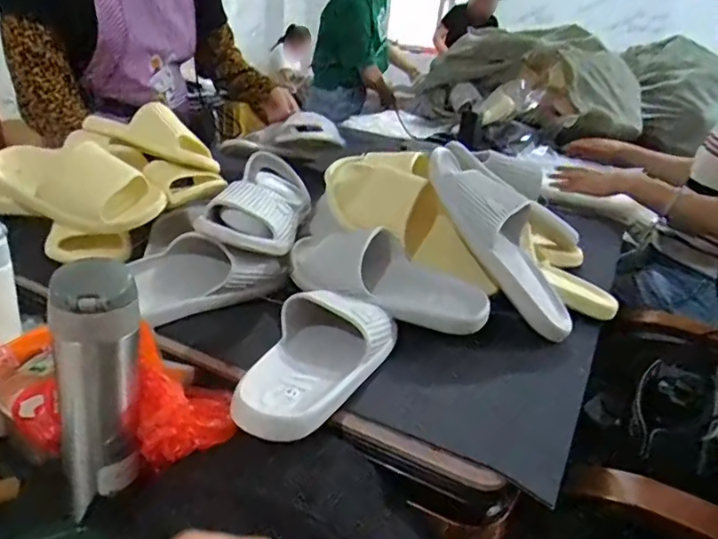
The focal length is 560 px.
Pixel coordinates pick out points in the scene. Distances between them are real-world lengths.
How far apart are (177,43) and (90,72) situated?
0.638ft

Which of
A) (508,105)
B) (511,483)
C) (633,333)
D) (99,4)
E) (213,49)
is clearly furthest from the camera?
(508,105)

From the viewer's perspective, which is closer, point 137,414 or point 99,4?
point 137,414

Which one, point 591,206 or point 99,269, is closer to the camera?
point 99,269

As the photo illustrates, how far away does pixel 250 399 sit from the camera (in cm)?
47.7

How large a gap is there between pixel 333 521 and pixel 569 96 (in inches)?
66.77

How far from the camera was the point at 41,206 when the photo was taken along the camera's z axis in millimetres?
771

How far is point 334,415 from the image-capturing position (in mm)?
502

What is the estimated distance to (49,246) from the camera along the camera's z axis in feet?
2.463

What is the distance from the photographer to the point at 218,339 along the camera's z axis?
0.666 meters

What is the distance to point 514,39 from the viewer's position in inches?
79.54

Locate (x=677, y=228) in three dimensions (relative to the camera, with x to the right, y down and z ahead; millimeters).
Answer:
(713, -92, 1245)

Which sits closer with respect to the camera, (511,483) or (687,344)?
(511,483)

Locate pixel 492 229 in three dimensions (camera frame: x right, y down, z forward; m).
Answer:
(0.166, -0.050, 0.690)

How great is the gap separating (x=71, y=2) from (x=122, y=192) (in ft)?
1.819

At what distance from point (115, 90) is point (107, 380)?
0.897 m

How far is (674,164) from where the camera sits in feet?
4.407

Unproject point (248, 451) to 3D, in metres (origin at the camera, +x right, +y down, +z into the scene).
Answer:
(-0.099, 0.162, 0.496)

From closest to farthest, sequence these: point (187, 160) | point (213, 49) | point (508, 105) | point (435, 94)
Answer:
point (187, 160)
point (213, 49)
point (508, 105)
point (435, 94)

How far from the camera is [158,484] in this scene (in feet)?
1.613

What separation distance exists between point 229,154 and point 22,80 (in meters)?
0.409

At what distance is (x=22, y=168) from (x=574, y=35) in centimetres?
150.4

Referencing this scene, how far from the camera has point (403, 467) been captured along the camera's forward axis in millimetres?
480
